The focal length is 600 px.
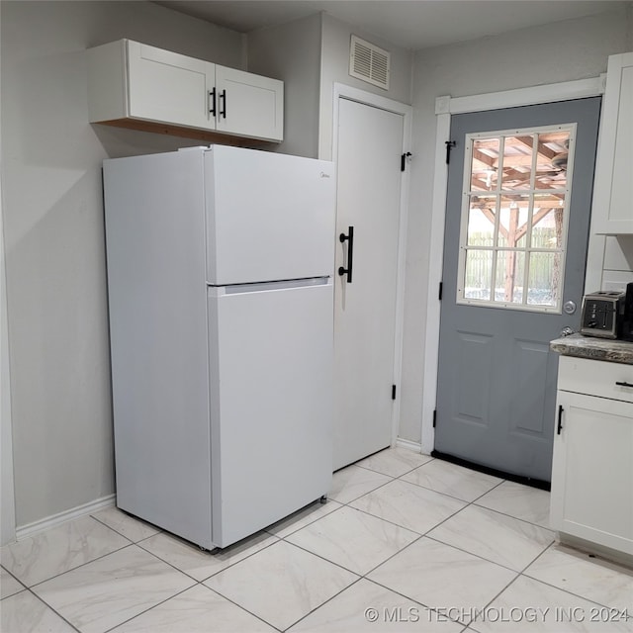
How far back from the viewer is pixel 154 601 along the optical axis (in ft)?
7.16

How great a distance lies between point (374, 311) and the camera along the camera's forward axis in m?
3.49

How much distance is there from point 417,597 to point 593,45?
2.63 m

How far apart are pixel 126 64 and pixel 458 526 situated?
8.14 feet

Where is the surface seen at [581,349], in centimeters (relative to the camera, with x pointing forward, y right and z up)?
(245, 108, -14)

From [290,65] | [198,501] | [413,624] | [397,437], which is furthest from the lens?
[397,437]

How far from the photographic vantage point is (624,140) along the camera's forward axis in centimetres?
252

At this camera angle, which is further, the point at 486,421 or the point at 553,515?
the point at 486,421

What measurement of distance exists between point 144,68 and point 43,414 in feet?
5.05

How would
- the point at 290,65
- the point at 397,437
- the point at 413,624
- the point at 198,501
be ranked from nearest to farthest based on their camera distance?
the point at 413,624 → the point at 198,501 → the point at 290,65 → the point at 397,437

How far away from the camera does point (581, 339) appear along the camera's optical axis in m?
2.60

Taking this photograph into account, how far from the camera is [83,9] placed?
256cm

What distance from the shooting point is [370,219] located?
3.37m

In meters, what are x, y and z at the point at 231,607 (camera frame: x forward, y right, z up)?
(2.16, -0.31, -1.05)

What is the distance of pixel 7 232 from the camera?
242 cm

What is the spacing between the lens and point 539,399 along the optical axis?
3199 millimetres

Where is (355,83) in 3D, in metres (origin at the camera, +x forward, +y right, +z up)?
(3.14, 0.21, 1.23)

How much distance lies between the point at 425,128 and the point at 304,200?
126cm

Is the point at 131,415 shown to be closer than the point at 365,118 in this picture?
Yes

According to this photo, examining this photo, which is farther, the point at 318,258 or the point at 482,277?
the point at 482,277

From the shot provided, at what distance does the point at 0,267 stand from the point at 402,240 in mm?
2185

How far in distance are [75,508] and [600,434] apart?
2.34 meters

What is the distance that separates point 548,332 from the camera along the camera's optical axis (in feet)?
10.3
